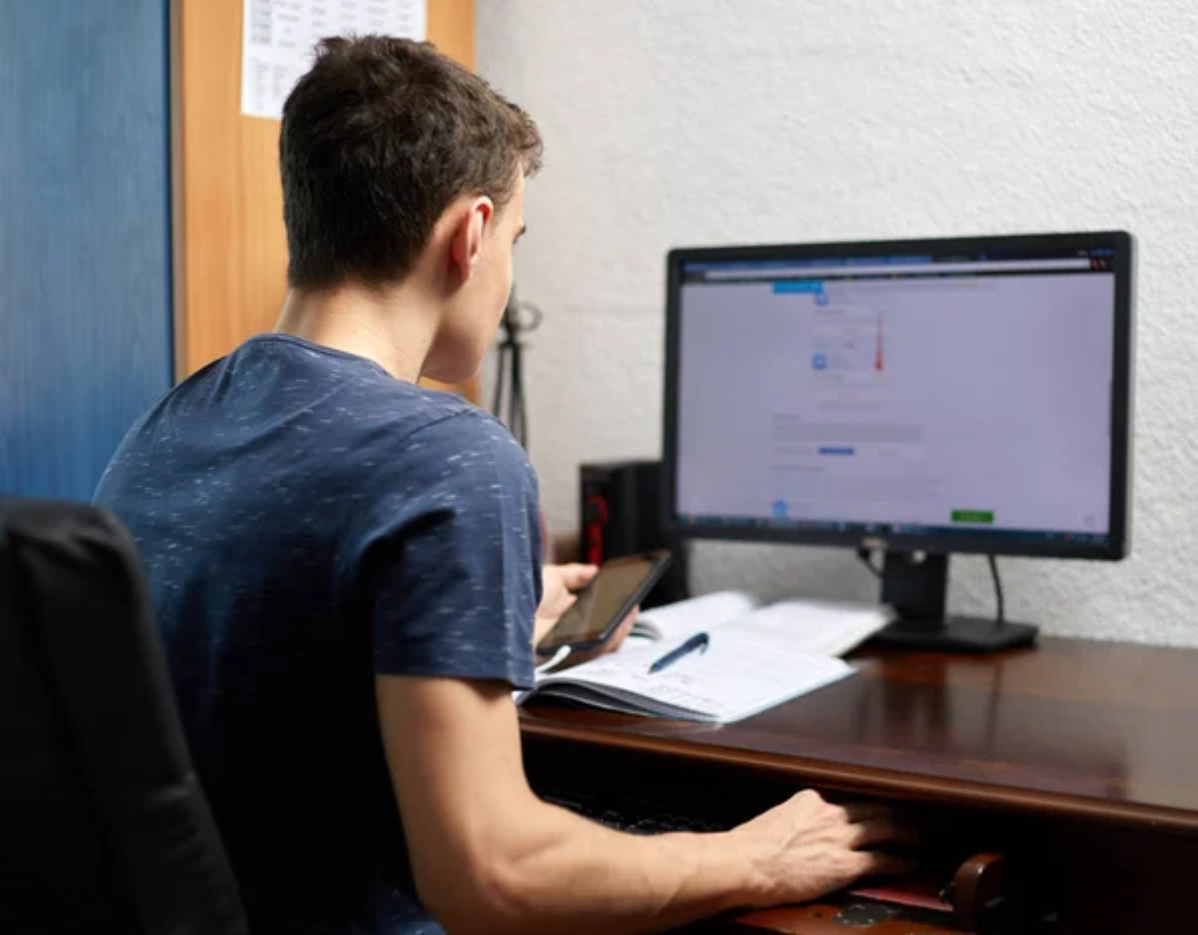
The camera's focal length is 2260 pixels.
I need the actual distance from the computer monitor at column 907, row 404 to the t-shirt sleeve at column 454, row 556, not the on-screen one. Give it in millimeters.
about 861 millimeters
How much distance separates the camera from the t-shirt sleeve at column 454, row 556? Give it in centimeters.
about 163.2 centimeters
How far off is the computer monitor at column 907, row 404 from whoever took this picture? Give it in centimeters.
about 236.7 centimeters
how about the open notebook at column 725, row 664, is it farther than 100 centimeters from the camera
yes
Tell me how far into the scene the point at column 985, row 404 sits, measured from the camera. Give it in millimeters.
about 2333 millimeters
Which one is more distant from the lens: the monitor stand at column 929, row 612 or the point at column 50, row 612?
the monitor stand at column 929, row 612
